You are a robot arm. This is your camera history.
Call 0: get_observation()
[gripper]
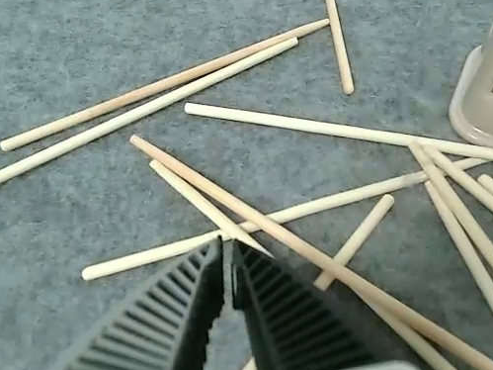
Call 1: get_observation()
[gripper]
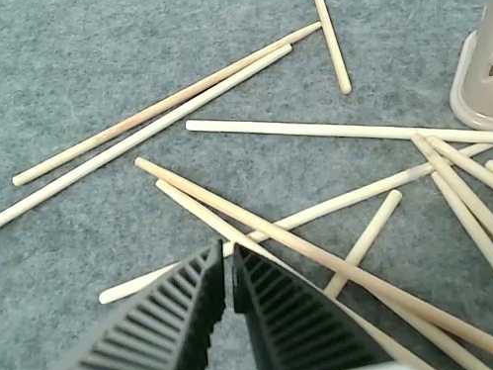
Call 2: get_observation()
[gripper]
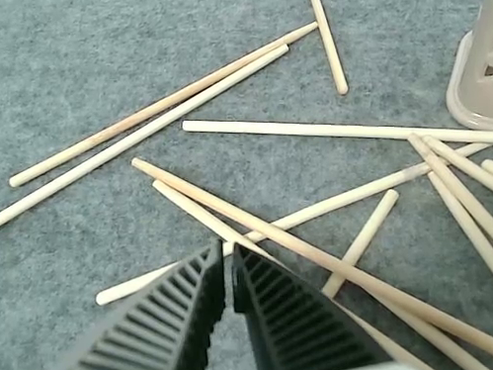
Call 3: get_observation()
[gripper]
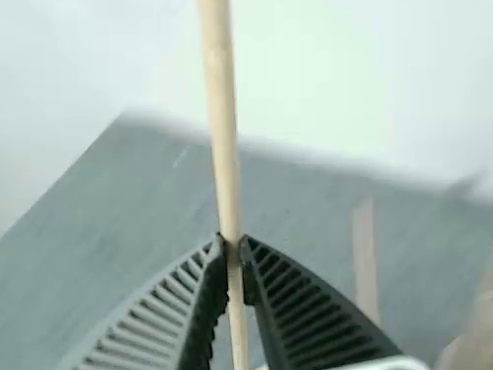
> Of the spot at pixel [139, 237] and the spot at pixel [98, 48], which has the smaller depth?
the spot at pixel [139, 237]
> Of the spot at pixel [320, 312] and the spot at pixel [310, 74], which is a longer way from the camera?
the spot at pixel [310, 74]
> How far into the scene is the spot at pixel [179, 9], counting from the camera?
~57 cm
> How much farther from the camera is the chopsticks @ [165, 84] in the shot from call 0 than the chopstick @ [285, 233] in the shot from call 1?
4 cm
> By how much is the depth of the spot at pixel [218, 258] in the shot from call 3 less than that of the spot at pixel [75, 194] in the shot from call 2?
9 cm
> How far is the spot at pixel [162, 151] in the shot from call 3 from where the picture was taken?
~59 cm
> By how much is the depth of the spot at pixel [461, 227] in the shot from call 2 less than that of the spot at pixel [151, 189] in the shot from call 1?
3 cm
